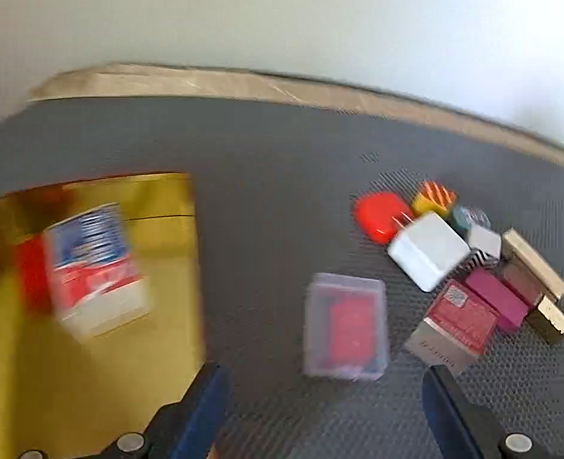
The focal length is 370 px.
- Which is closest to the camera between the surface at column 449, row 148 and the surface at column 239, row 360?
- The surface at column 239, row 360.
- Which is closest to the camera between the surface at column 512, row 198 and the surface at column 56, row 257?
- The surface at column 56, row 257.
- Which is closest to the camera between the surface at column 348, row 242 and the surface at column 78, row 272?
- The surface at column 78, row 272.
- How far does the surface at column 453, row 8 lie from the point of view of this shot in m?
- About 0.406 meters.
